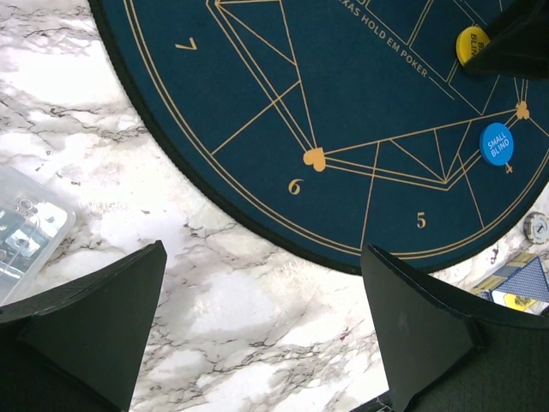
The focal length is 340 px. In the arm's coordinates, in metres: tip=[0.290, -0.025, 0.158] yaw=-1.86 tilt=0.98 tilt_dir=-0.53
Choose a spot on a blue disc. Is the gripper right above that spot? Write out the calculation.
Blue disc: at (496, 137)
Spot straight below the gripper: (212, 243)
Offset right in the image: about 0.326 m
Offset up in the image: about 0.119 m
Image right, in the arm's axes = (cos(yaw), sin(yaw)) = (cos(-1.86), sin(-1.86)) = (-0.285, -0.958)
Image up, in the arm's axes = (-sin(yaw), cos(yaw)) = (0.958, -0.285)
Move = offset right * image right + offset up * image up = 0.326 * (-0.285, -0.958) + 0.119 * (0.958, -0.285) = (0.021, -0.346) m
New position = tip + move = (0.290, -0.025) + (0.021, -0.346) = (0.311, -0.371) m
Length of the move = sqrt(0.021^2 + (-0.346)^2) = 0.347 m
Lined up (within 0.02 m)? 0.347 >= 0.02, so no
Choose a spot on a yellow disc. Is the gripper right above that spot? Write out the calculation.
Yellow disc: at (473, 39)
Spot straight below the gripper: (212, 243)
Offset right in the image: about 0.285 m
Offset up in the image: about 0.225 m
Image right, in the arm's axes = (cos(yaw), sin(yaw)) = (cos(-1.86), sin(-1.86)) = (-0.285, -0.958)
Image up, in the arm's axes = (-sin(yaw), cos(yaw)) = (0.958, -0.285)
Move = offset right * image right + offset up * image up = 0.285 * (-0.285, -0.958) + 0.225 * (0.958, -0.285) = (0.134, -0.337) m
New position = tip + move = (0.290, -0.025) + (0.134, -0.337) = (0.424, -0.362) m
Length of the move = sqrt(0.134^2 + (-0.337)^2) = 0.363 m
Lined up (within 0.02 m)? 0.363 >= 0.02, so no
